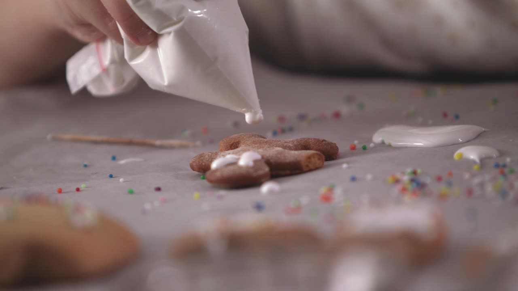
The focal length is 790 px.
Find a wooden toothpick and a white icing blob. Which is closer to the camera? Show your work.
Wooden toothpick: at (125, 140), depth ≈ 33.1 cm
White icing blob: at (426, 135), depth ≈ 28.1 cm
Depths: 28.1 < 33.1
Answer: white icing blob
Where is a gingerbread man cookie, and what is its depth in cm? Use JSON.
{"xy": [262, 159], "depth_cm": 25.5}
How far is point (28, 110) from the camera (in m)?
0.409
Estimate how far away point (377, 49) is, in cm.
43.9
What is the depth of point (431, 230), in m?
0.187
